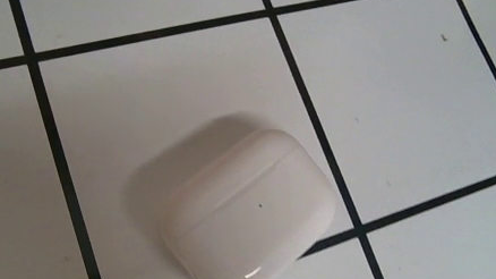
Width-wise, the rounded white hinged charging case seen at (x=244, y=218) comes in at 5.8 centimeters.
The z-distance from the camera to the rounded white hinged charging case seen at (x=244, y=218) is 14.9 centimeters.
